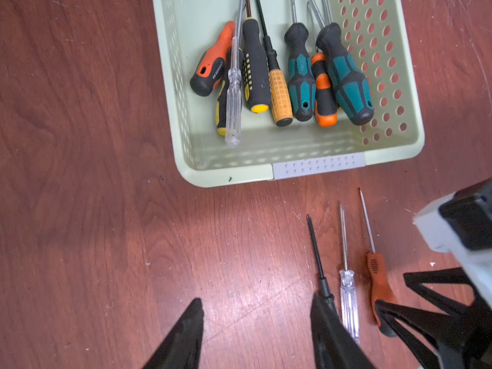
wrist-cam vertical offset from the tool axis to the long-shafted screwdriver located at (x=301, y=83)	6.9 centimetres up
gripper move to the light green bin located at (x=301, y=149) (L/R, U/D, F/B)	4.8 centimetres right / 0.3 centimetres up / 17.9 centimetres forward
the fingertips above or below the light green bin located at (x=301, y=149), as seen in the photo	below
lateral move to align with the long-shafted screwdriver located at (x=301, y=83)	4.4 centimetres right
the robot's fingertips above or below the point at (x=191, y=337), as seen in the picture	above
